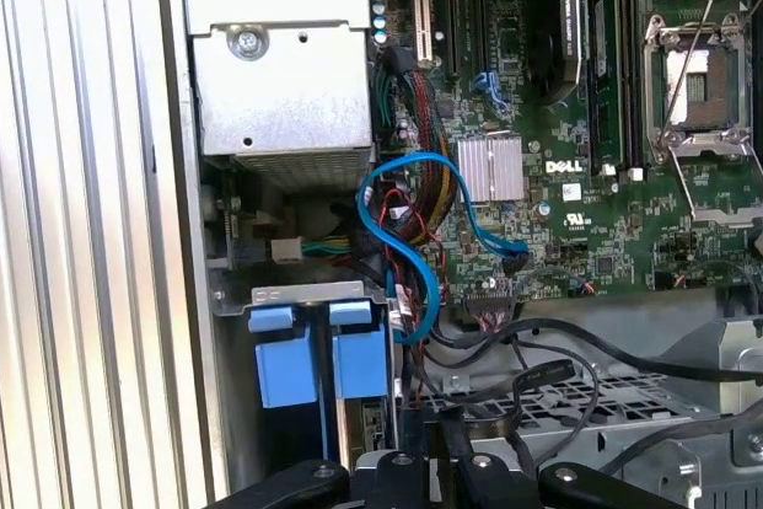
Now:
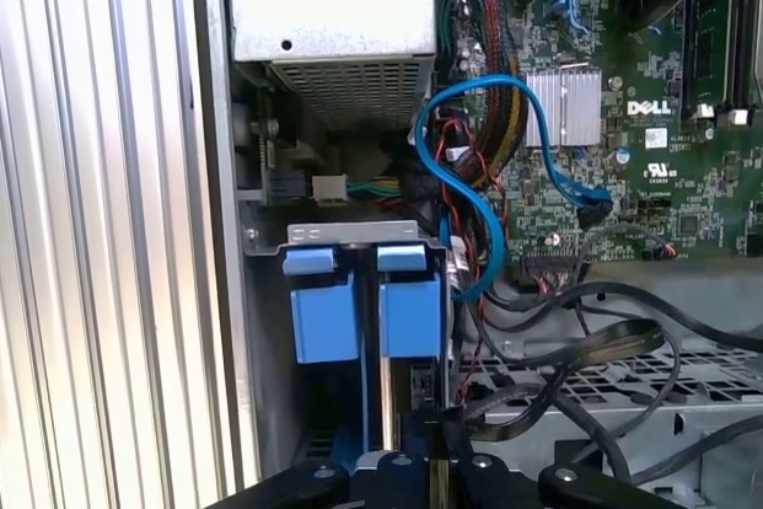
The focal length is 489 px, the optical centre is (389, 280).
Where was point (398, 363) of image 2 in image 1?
[352, 403]
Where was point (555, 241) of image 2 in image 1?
[492, 284]
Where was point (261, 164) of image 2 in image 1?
[226, 234]
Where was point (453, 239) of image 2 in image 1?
[398, 287]
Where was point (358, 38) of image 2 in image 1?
[307, 135]
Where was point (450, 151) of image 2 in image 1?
[393, 211]
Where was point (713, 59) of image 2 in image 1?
[610, 127]
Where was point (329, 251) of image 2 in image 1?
[288, 309]
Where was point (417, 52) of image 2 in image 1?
[356, 145]
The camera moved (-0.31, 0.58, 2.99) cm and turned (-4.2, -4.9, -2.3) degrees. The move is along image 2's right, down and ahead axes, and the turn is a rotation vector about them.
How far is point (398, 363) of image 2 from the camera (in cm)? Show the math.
In image 1: (352, 403)
Lens distortion: small
Without the rotation = (352, 403) rotated by (4.2, 4.9, 2.3) degrees = (390, 364)
Shift in x = 390 - 398 = -8 px, too small to triangulate
Estimated depth ~ 17.4 cm
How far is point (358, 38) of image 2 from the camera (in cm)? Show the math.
In image 1: (307, 135)
Lens distortion: small
Without the rotation = (307, 135) rotated by (4.2, 4.9, 2.3) degrees = (355, 94)
Shift in y = 94 - 38 = 56 px
Pixels from centre = 94 - 280 = -186 px
Depth = (focal length * move down - pixels from centre * move ahead) / shift = (489 * 0.58 - (-186) * 2.99) / 56 = (283.62 - (-556.14)) / 56 = 839.76 / 56 = 15.0 cm
